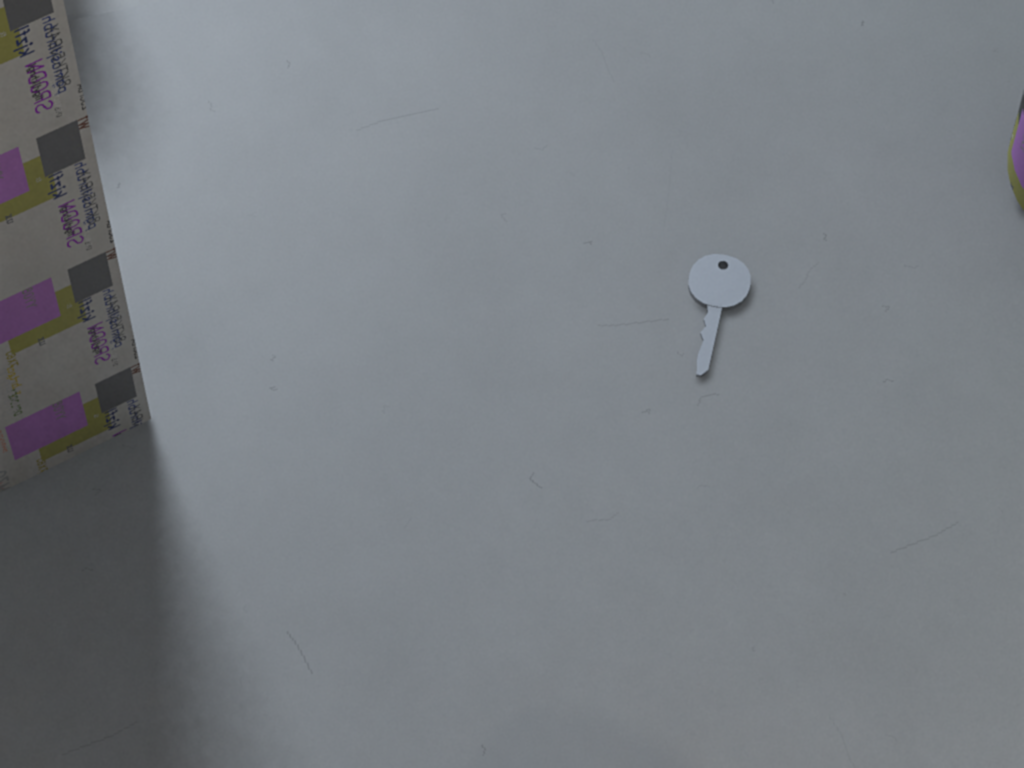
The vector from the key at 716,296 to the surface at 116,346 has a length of 23.2 cm.
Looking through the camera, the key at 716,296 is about 111.0 cm away.
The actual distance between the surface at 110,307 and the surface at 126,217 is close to 12.6 cm.
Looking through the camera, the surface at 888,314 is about 111.0 cm away.
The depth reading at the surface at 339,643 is 104.1 cm.
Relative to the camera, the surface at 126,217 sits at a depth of 113.1 cm.
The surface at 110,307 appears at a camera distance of 101.1 cm.
